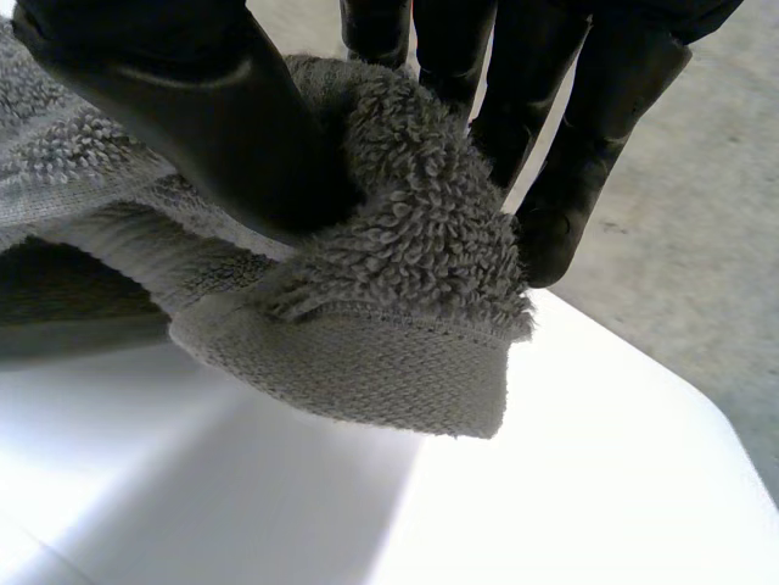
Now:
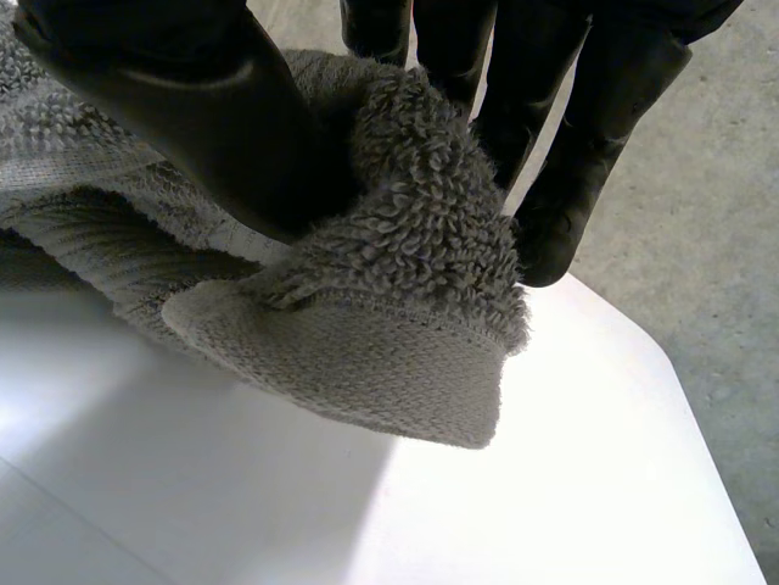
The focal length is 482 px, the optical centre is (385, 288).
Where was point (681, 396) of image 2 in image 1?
[746, 462]
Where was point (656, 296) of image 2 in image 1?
[707, 354]
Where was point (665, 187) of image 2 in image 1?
[704, 244]
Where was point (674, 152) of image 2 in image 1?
[711, 211]
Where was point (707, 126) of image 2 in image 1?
[743, 184]
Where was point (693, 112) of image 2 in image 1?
[726, 172]
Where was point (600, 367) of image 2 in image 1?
[656, 436]
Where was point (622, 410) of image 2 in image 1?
[685, 484]
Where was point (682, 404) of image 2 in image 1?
[748, 471]
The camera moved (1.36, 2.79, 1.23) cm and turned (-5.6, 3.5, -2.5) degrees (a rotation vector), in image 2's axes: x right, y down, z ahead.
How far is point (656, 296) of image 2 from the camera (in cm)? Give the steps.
Same point in image 1: (707, 354)
Lens distortion: small
Without the rotation = (707, 354) rotated by (5.6, -3.5, 2.5) degrees = (661, 318)
Shift in y = 318 - 296 = 22 px
Pixels from centre = 318 - 288 = 30 px
Depth = (focal length × move down - pixels from centre × move ahead) / shift = (482 × 2.79 - 30 × 1.23) / 22 = (1344.78 - 36.9) / 22 = 1307.88 / 22 = 59.4 cm
